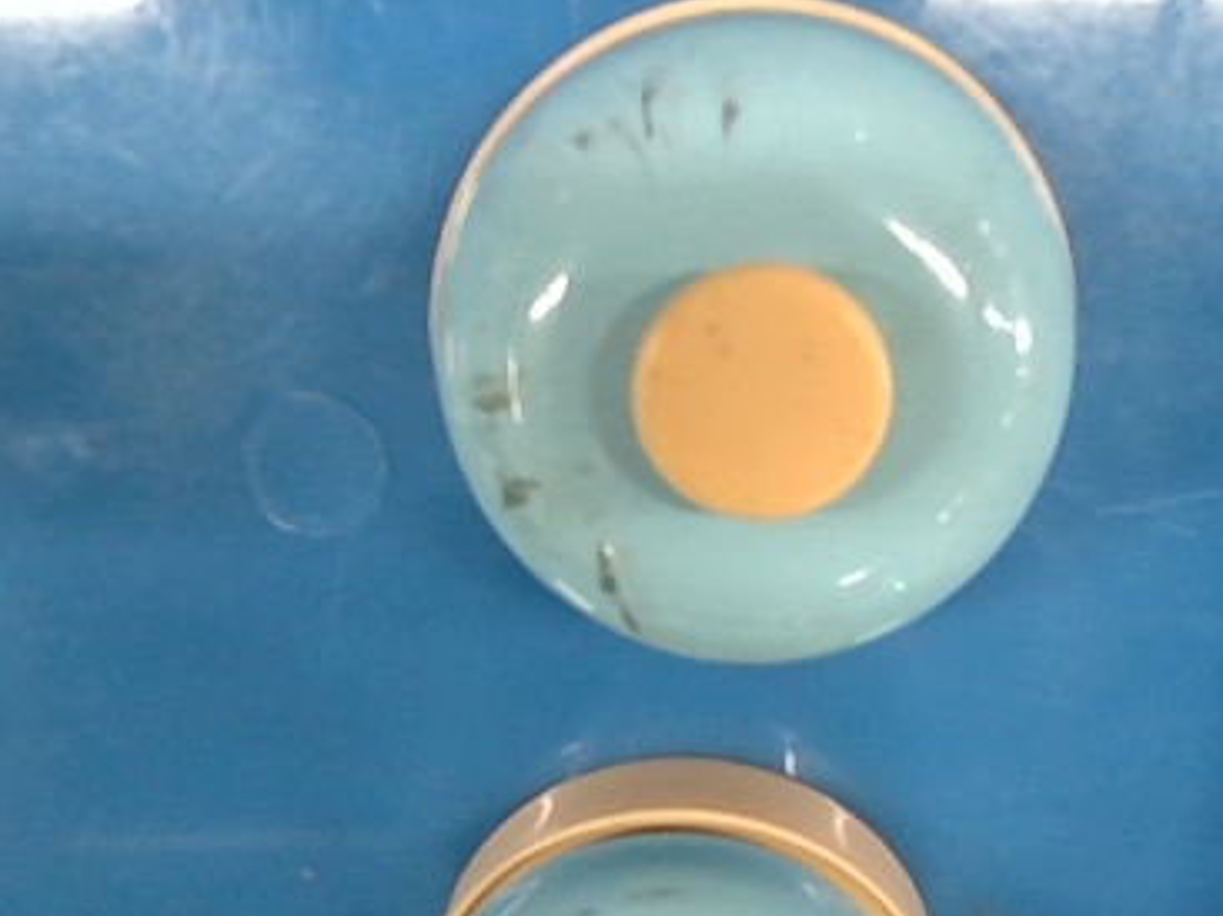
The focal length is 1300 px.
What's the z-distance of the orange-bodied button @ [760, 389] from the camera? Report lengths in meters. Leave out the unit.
0.099
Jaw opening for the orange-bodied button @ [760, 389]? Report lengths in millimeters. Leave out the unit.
20
